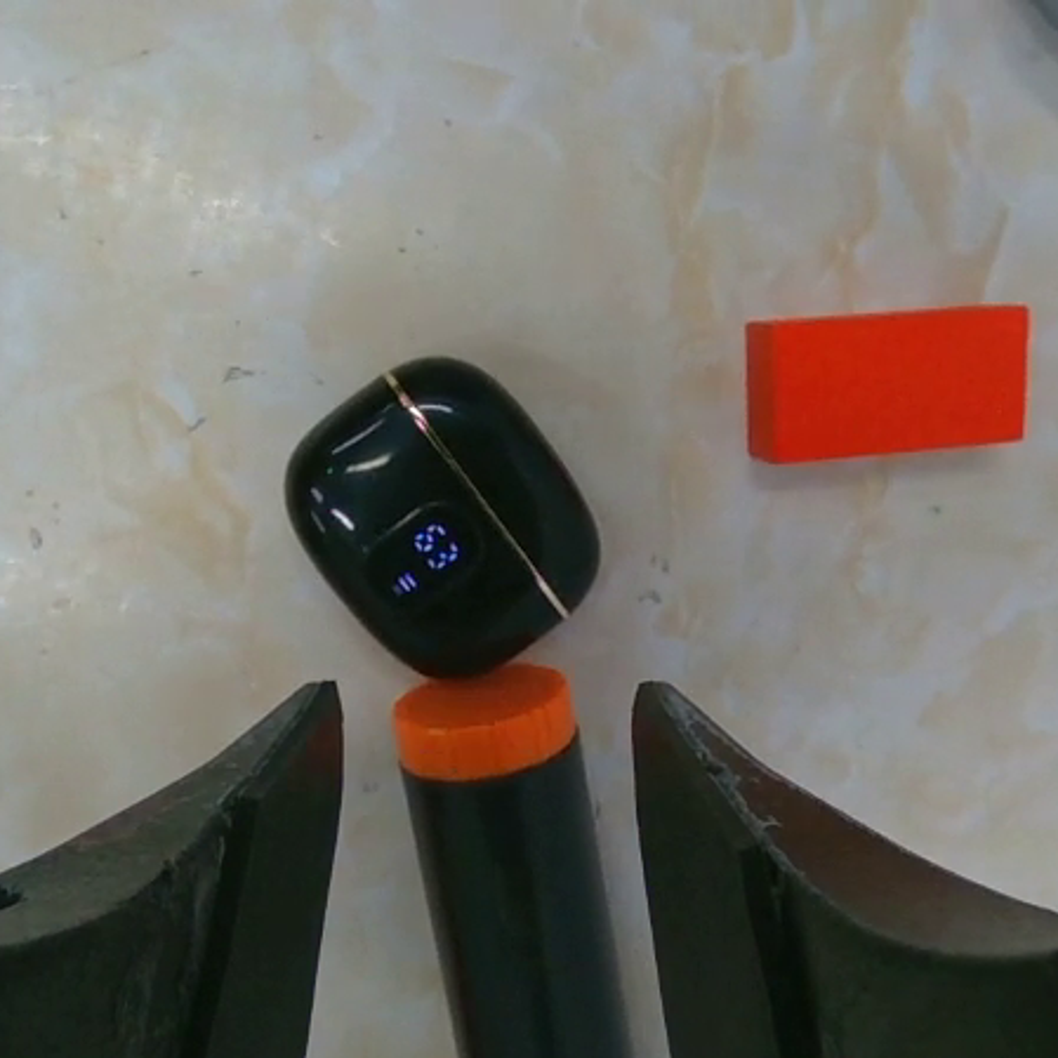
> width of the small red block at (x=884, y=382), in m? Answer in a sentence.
In reality, the small red block at (x=884, y=382) is 0.026 metres wide.
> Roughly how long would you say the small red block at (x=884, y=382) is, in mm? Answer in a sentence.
A ruler laid along the small red block at (x=884, y=382) would read about 52 millimetres.
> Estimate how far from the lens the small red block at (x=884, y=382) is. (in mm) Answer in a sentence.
From where the picture was taken, the small red block at (x=884, y=382) is about 185 millimetres away.
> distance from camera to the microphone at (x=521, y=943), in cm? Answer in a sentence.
The z-distance from the camera to the microphone at (x=521, y=943) is 18.2 centimetres.
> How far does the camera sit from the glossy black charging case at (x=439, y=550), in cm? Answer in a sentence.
Looking through the camera, the glossy black charging case at (x=439, y=550) is about 16.9 centimetres away.
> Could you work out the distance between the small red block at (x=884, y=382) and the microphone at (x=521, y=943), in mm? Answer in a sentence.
The distance from the small red block at (x=884, y=382) to the microphone at (x=521, y=943) is 121 millimetres.
